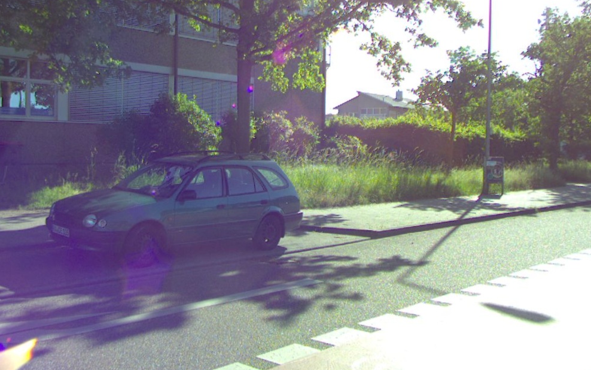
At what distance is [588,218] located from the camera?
15618 millimetres

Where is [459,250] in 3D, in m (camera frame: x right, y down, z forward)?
(2.49, 0.97, 10.06)

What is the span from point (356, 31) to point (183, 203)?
1240 cm

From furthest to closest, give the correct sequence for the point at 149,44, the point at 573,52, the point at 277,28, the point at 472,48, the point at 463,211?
1. the point at 573,52
2. the point at 472,48
3. the point at 149,44
4. the point at 277,28
5. the point at 463,211

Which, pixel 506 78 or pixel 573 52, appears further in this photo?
pixel 573 52

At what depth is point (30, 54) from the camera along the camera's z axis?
814 centimetres

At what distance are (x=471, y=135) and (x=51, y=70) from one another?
25400mm

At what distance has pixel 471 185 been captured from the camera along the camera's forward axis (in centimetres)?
2218

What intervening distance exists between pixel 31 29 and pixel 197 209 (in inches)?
194

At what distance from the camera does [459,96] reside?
25.9 m

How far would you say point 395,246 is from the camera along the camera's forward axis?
10.2 meters

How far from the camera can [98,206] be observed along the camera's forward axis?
24.2 feet

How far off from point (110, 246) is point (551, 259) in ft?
20.3

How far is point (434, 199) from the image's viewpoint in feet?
59.5

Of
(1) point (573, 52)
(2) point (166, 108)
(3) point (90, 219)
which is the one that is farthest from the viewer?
(1) point (573, 52)

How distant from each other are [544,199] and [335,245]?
11.7 m

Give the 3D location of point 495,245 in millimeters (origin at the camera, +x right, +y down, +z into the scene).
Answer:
(3198, 932, 10669)

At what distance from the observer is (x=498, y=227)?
43.5ft

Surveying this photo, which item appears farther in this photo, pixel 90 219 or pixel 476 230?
pixel 476 230

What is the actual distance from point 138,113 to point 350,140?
1458cm

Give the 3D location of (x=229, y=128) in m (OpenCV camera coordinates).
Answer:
(-2.56, -2.08, 22.73)

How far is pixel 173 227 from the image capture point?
792 centimetres

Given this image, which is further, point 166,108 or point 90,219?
point 166,108
